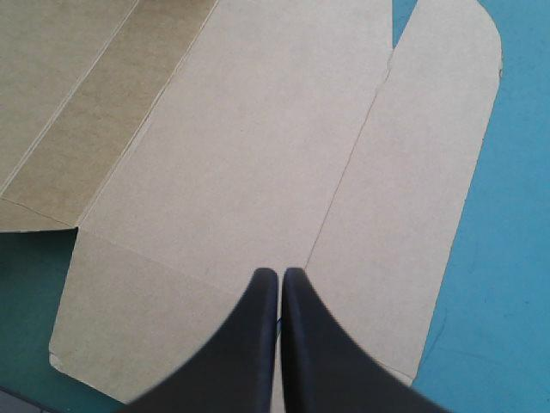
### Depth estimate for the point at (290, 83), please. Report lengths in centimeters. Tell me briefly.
Measured from the camera, the point at (290, 83) is 40.1 cm away.

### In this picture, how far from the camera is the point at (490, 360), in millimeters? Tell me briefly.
From the lens, the point at (490, 360) is about 295 mm away.

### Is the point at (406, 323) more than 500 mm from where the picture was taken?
Nope

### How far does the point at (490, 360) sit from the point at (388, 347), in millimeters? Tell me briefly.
The Euclidean distance from the point at (388, 347) to the point at (490, 360) measures 68 mm.

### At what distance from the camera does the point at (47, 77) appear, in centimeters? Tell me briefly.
The distance between the lens and the point at (47, 77) is 42.1 cm.

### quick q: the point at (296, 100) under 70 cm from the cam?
Yep

